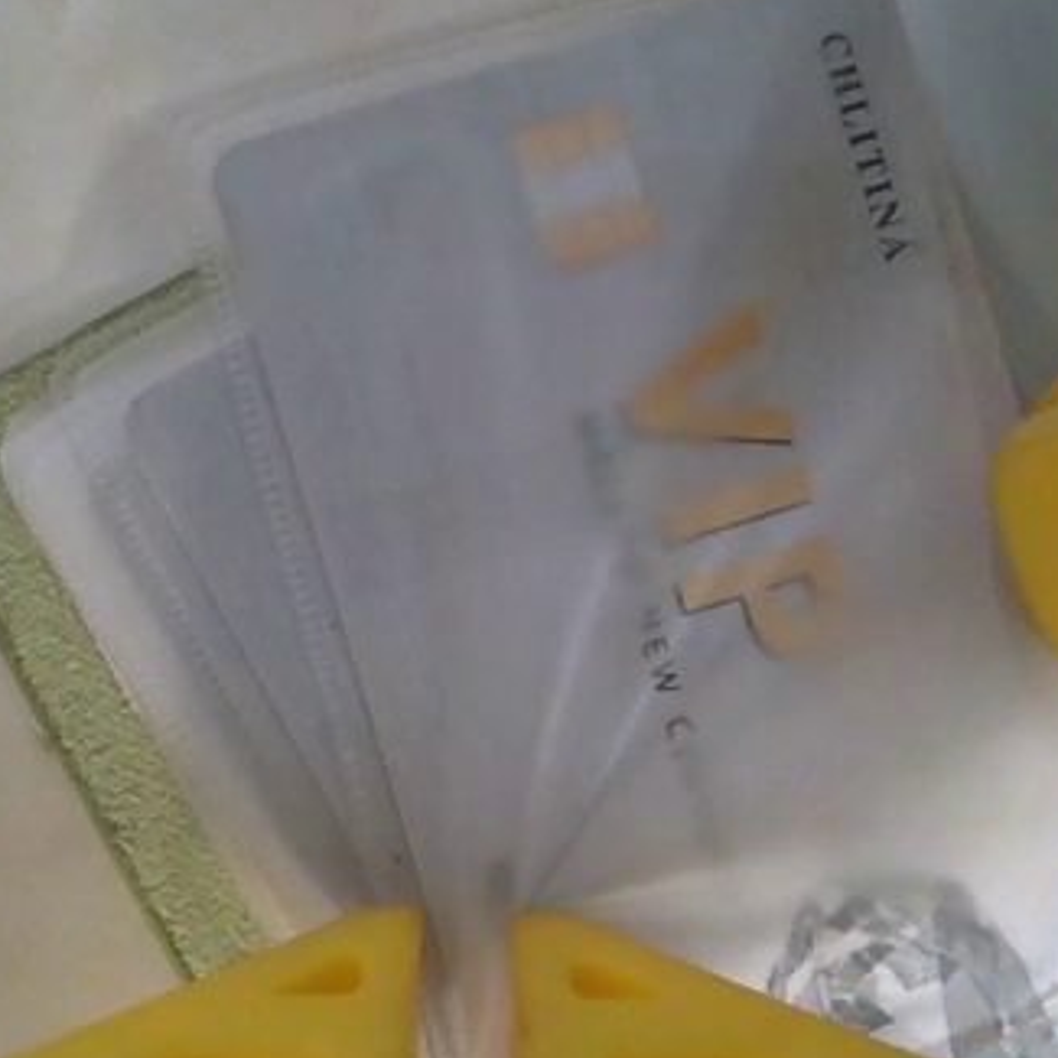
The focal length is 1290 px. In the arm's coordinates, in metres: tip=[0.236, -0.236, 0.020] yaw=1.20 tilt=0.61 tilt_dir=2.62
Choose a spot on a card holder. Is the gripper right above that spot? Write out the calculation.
Card holder: pixel (40, 620)
Going straight down, the gripper lands at: (453, 955)
Offset right in the image ≈ -0.034 m
Offset up in the image ≈ 0.027 m
Image right, in the arm's axes = (cos(yaw), sin(yaw)) = (cos(1.20), sin(1.20)) = (0.362, 0.932)
Image up, in the arm's axes = (-sin(yaw), cos(yaw)) = (-0.932, 0.362)
Move = offset right × image right + offset up × image up = -0.034 × (0.362, 0.932) + 0.027 × (-0.932, 0.362) = (-0.037, -0.022) m
Goal = tip + move = (0.236, -0.236) + (-0.037, -0.022) = (0.199, -0.258) m
Distance to move = √((-0.037)² + (-0.022)²) = 0.043 m
Lined up (within 0.02 m)? 0.043 ≥ 0.02, so no
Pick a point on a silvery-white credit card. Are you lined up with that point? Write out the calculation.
Silvery-white credit card: pixel (642, 375)
Going straight down, the gripper lands at: (453, 955)
Offset right in the image ≈ 0.013 m
Offset up in the image ≈ 0.045 m
Image right, in the arm's axes = (cos(yaw), sin(yaw)) = (cos(1.20), sin(1.20)) = (0.362, 0.932)
Image up, in the arm's axes = (-sin(yaw), cos(yaw)) = (-0.932, 0.362)
Move = offset right × image right + offset up × image up = 0.013 × (0.362, 0.932) + 0.045 × (-0.932, 0.362) = (-0.037, 0.028) m
Goal = tip + move = (0.236, -0.236) + (-0.037, 0.028) = (0.199, -0.208) m
Distance to move = √((-0.037)² + 0.028²) = 0.046 m
Lined up (within 0.02 m)? 0.046 ≥ 0.02, so no
